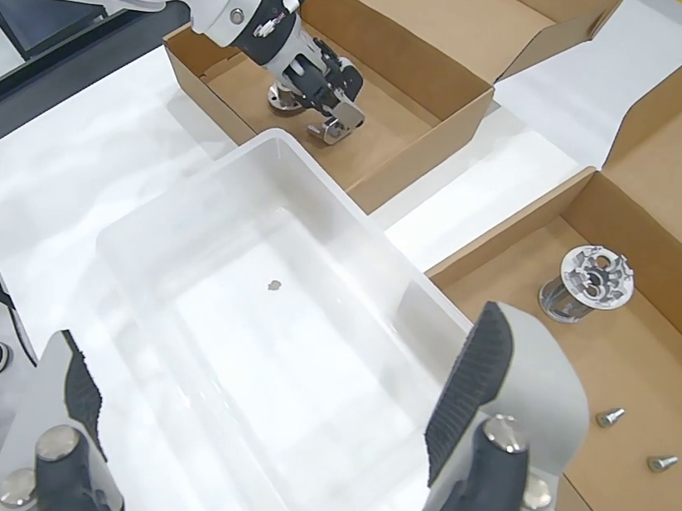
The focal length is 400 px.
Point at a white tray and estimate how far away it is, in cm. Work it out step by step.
Location: (300, 353)
Edge pixels: (176, 454), (395, 246)
Span in pixels = sqrt((395 - 176)^2 + (454 - 246)^2) = 302 px
Physical span: about 25.6 cm
Distance = focal length * physical span / span in pixels = 400 * 25.6 / 302 = 33.9 cm
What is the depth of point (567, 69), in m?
1.187
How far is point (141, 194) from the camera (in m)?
0.454
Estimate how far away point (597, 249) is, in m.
0.320
